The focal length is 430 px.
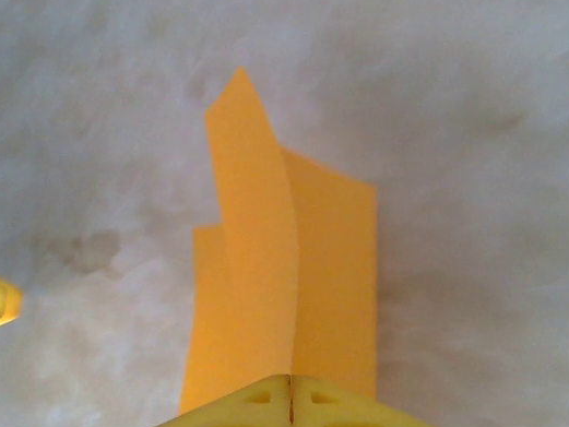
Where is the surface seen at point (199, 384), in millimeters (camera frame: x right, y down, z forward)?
(-41, 83, 203)

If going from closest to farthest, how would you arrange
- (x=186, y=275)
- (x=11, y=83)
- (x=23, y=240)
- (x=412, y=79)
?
(x=412, y=79), (x=186, y=275), (x=23, y=240), (x=11, y=83)

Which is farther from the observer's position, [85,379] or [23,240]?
[23,240]

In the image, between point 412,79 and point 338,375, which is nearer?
point 338,375

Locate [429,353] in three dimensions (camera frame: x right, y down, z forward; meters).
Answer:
(0.058, 0.055, 0.167)

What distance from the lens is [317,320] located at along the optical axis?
167 mm

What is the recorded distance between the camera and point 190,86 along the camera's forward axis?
23.8 cm

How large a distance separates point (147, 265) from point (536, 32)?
20.8cm

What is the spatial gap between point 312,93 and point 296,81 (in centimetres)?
1.1

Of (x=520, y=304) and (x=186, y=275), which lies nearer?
(x=520, y=304)

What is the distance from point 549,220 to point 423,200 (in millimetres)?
46

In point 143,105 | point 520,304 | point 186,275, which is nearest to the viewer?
point 520,304

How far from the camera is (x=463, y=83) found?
0.179 m

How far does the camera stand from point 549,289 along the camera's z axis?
0.154 metres

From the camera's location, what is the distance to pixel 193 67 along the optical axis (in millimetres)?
239

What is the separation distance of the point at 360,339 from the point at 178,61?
0.178 meters

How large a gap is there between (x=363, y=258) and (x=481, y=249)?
0.046m

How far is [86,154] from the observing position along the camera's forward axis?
0.263m

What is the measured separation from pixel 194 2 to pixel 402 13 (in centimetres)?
11.9

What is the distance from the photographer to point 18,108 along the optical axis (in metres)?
0.298

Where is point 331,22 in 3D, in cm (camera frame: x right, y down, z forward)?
(2.2, -9.1, 20.9)

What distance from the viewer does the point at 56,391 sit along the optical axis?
243mm

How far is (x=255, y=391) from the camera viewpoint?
80 mm
